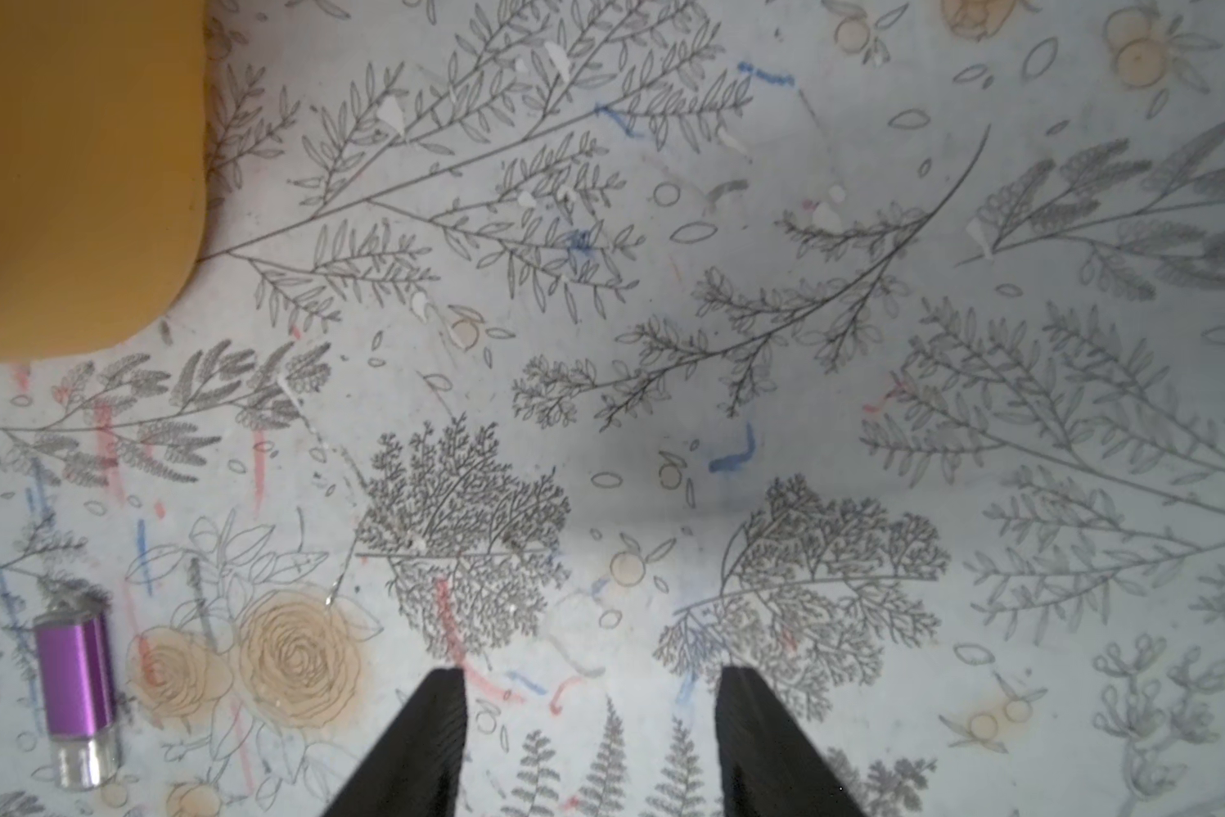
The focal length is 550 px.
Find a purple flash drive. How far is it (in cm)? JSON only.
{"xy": [71, 631], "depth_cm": 15.7}
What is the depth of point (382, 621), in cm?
15.4
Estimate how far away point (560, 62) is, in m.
0.140
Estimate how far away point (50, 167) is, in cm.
10.1
